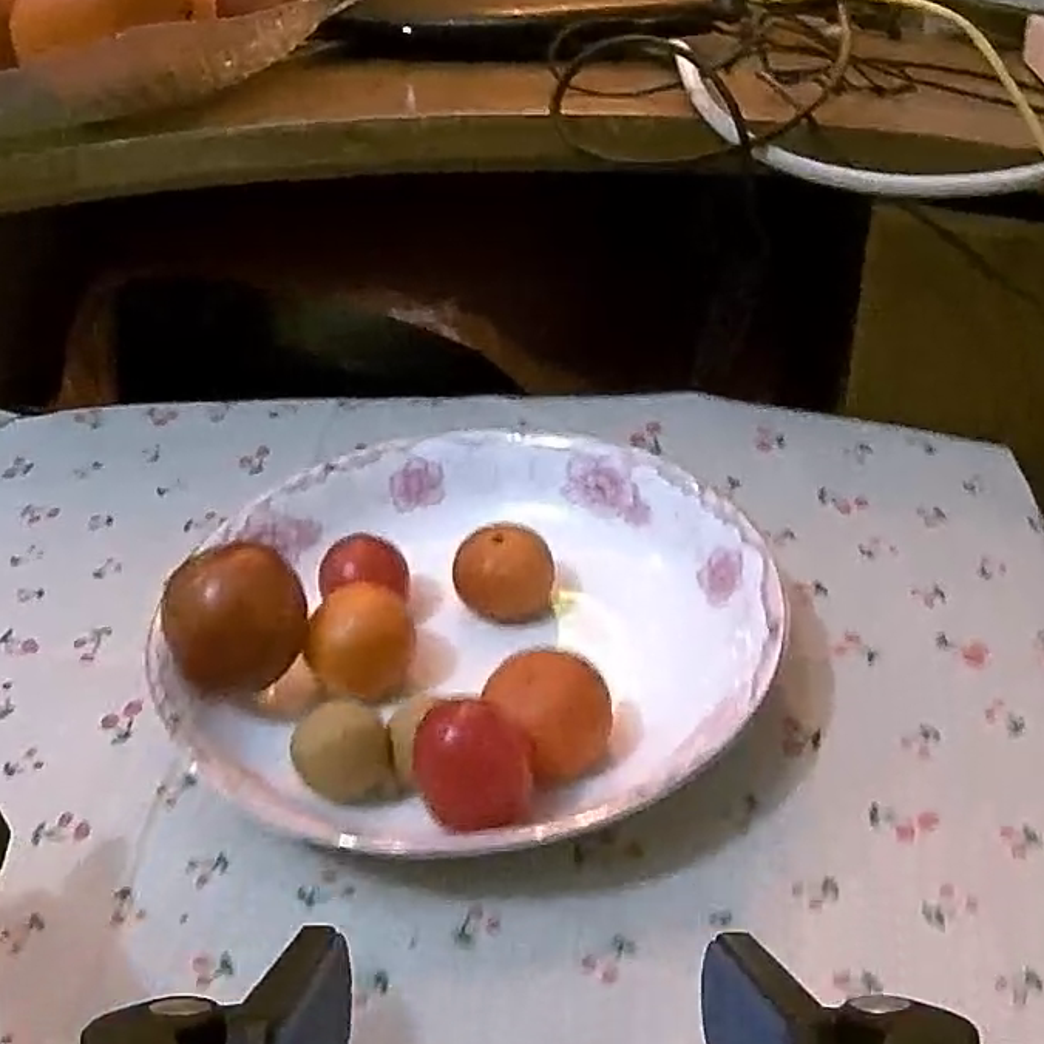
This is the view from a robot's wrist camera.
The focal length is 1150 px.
> If the white floral plate near [666, 584] marks the destination, how far should the red tomato near [468, 751] travel left/right, up/down and forward/back as the camera sees it?
Right 0.056m, up 0.046m and forward 0.082m.
> Is the 0.06m finger gap wide enough to fit the red tomato near [468, 751]?
Yep.
